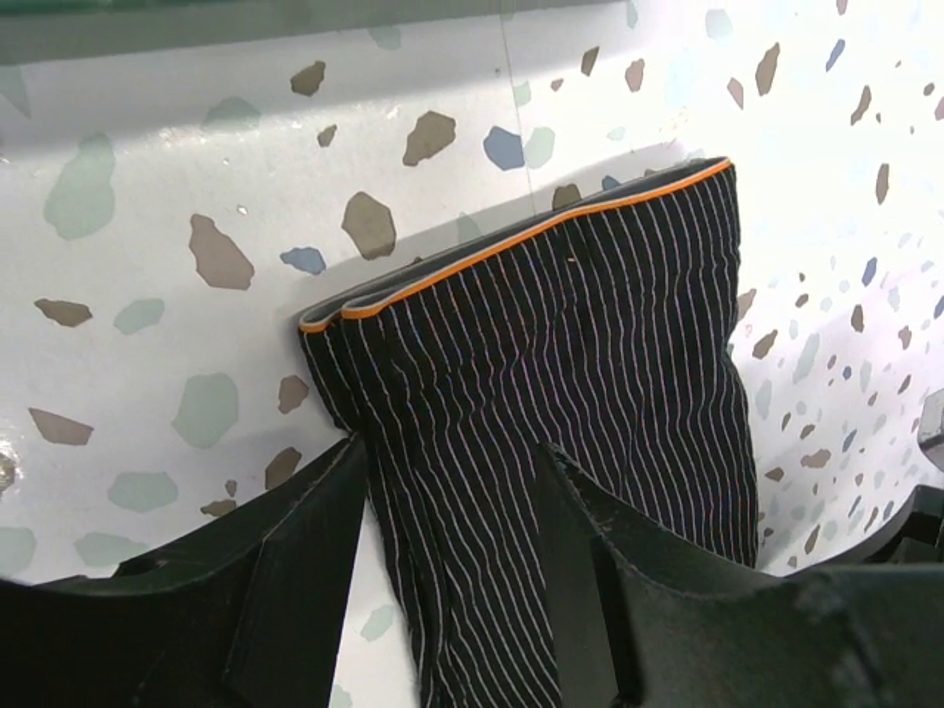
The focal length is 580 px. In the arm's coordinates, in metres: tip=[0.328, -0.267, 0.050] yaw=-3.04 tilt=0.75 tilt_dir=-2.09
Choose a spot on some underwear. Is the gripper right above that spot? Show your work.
Underwear: pixel (575, 328)
Spot straight below the gripper: (406, 418)
Gap right in the picture ~ 0.066 m
Gap up in the picture ~ 0.021 m
Picture right, in the arm's axes = (cos(yaw), sin(yaw)) = (cos(-3.04), sin(-3.04)) = (-0.995, -0.101)
Picture up, in the arm's axes = (-sin(yaw), cos(yaw)) = (0.101, -0.995)
Move = gap right * picture right + gap up * picture up = 0.066 * (-0.995, -0.101) + 0.021 * (0.101, -0.995) = (-0.064, -0.028) m
Goal = tip + move = (0.328, -0.267) + (-0.064, -0.028) = (0.264, -0.295) m
Length of the move = sqrt((-0.064)**2 + (-0.028)**2) = 0.070 m
Lined up (within 0.02 m)? 0.070 >= 0.02, so no
